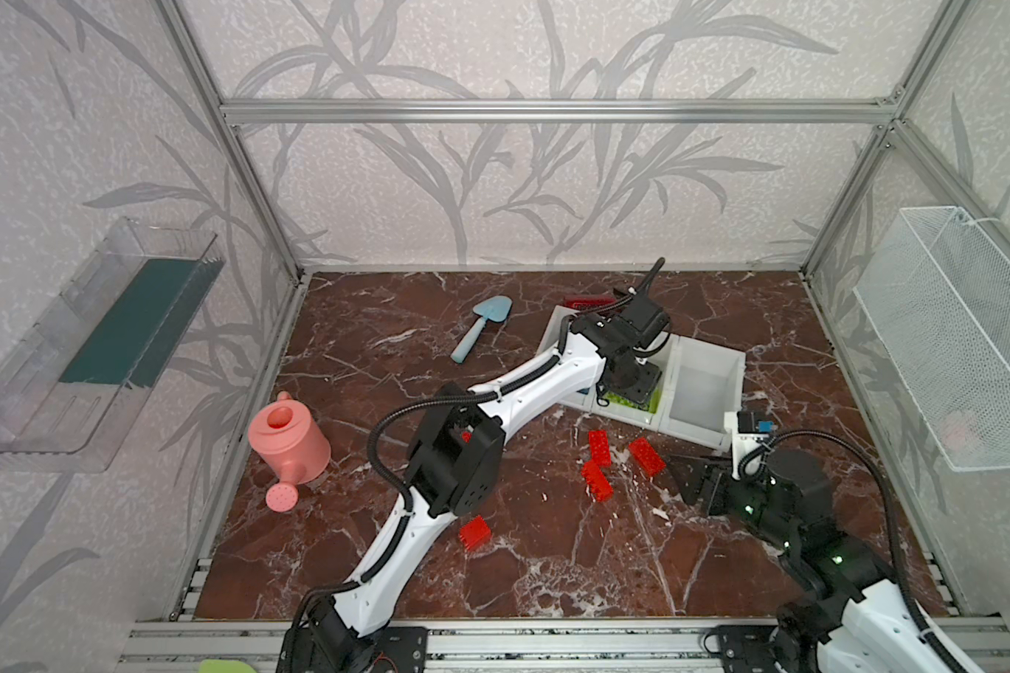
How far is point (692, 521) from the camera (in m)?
0.874
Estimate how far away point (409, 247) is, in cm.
123.0
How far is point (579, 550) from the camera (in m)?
0.847
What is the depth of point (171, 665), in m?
0.757
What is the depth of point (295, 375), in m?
1.055
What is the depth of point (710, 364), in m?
0.990
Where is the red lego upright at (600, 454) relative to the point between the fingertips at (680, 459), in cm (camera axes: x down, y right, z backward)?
2.0, -10.5, -11.1
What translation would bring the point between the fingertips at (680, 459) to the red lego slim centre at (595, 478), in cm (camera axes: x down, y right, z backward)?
5.2, -11.9, -7.6
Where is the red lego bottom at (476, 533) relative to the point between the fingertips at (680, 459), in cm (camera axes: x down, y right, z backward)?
12.0, -31.0, -2.2
